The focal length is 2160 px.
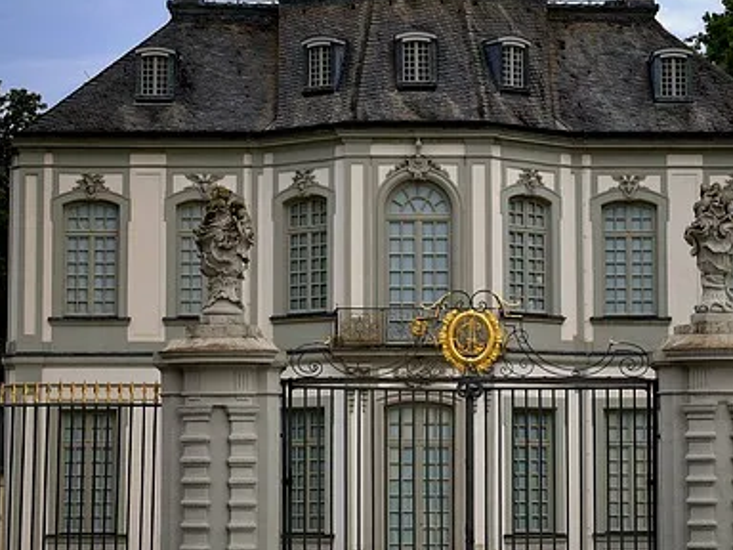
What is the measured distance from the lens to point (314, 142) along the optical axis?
122 ft

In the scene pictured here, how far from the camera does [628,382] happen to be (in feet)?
54.6

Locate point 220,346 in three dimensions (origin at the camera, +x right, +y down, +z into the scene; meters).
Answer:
(-1.13, 0.56, 16.86)

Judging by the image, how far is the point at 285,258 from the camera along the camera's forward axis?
3719 cm

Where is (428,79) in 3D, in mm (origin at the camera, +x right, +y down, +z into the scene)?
(1069, -3371, 37238)

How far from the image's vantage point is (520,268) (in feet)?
121

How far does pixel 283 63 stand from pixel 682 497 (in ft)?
75.5

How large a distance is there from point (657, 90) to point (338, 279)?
6858mm

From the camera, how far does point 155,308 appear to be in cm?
3759

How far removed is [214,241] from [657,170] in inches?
824

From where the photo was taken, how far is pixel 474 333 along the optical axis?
78.4 ft

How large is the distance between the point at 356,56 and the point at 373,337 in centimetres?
546

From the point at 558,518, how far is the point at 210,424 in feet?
53.2

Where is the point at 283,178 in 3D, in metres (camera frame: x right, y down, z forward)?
(-1.43, -1.67, 37.47)

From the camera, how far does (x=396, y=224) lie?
36.5 meters

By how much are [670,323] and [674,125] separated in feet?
11.6

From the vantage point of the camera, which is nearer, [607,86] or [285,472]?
[285,472]

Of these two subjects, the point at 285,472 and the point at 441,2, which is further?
the point at 441,2

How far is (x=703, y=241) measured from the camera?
17462 millimetres

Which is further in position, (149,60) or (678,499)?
(149,60)

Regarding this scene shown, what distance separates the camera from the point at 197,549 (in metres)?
16.7
